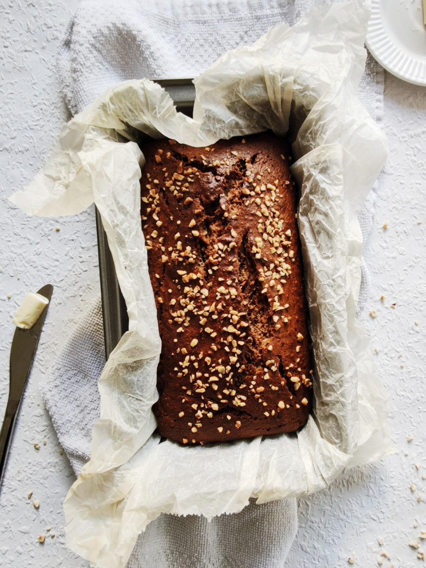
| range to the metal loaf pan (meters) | 0.508 |
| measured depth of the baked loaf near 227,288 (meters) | 0.491 |
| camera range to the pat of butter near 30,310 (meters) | 0.558 |
